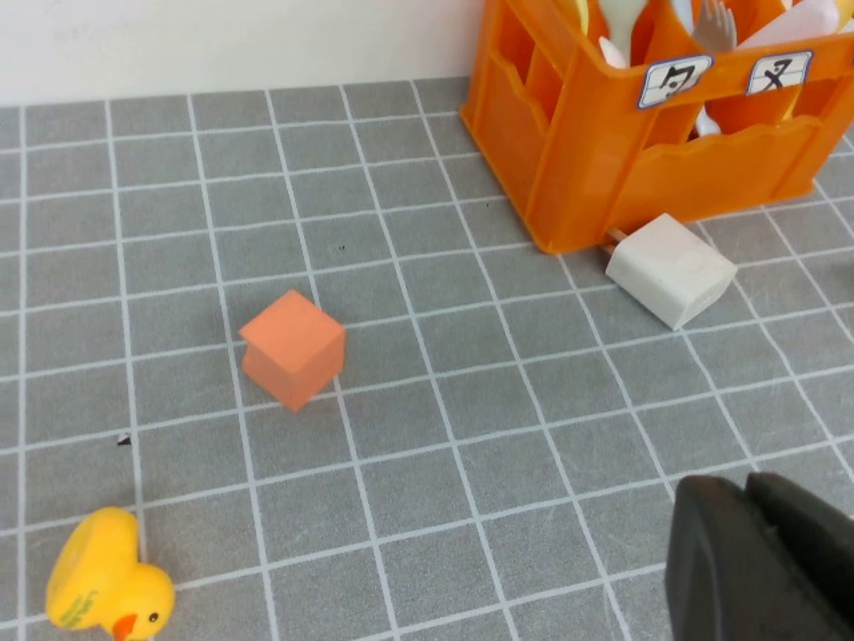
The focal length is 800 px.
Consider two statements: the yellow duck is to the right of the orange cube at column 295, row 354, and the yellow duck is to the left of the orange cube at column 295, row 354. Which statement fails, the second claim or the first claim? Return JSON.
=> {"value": "the first claim"}
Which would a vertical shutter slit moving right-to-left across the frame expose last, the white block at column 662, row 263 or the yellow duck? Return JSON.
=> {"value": "the yellow duck"}
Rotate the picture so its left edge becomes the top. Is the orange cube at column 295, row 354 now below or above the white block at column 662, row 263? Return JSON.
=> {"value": "above"}
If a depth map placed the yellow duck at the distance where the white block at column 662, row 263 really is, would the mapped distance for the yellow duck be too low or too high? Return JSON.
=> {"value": "too high"}
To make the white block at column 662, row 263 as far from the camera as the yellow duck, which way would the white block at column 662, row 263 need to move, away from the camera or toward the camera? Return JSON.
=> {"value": "toward the camera"}
